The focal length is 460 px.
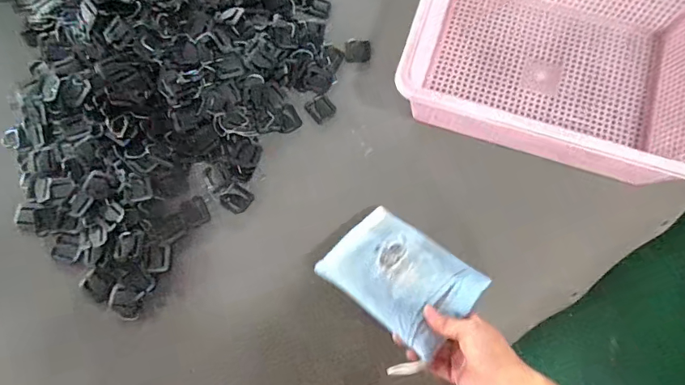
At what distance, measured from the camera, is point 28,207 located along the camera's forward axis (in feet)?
2.032

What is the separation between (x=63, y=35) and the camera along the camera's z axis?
665 millimetres

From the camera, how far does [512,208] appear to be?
0.938 metres

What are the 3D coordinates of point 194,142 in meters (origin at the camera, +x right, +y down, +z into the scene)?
(-0.203, -0.068, 0.629)

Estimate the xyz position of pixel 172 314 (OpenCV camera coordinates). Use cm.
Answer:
(-21.4, 15.3, 57.6)

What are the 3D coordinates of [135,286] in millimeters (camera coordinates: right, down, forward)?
(-260, 118, 576)

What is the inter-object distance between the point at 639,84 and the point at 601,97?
0.194ft

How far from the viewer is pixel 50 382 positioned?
604 mm

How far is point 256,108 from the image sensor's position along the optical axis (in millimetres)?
646

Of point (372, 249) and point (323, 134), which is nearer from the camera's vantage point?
point (372, 249)

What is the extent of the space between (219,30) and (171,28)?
0.067 meters

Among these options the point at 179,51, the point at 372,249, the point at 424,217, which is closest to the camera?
the point at 372,249

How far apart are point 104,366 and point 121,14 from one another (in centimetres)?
47.6

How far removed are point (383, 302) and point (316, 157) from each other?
23.3 cm

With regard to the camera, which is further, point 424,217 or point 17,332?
point 17,332

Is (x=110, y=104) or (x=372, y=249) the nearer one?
(x=372, y=249)

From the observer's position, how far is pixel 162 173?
2.032 feet

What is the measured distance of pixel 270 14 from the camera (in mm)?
677

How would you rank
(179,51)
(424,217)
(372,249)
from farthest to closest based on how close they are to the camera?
(179,51), (424,217), (372,249)

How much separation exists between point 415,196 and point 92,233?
42.1 cm

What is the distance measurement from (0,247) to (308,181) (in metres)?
0.498

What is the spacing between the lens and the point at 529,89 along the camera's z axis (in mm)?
657

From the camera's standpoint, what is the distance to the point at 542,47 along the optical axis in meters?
0.672
